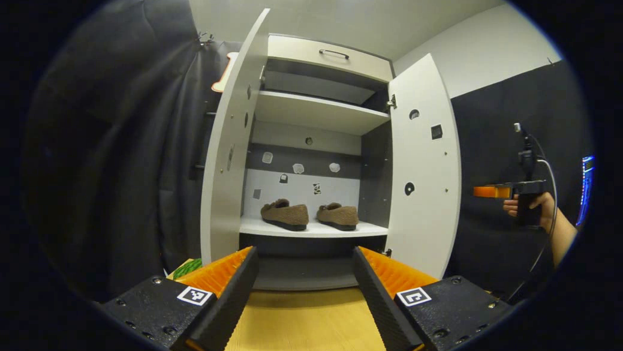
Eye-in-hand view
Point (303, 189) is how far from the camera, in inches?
I'd say 31.8 inches.

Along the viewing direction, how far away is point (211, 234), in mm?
I'd say 229 millimetres.

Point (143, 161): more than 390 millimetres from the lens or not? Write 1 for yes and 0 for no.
1

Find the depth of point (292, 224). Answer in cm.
That's 52.4 centimetres.

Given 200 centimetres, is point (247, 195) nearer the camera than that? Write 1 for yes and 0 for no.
1

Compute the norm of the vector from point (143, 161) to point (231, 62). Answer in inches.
Somewhere around 27.8 inches.

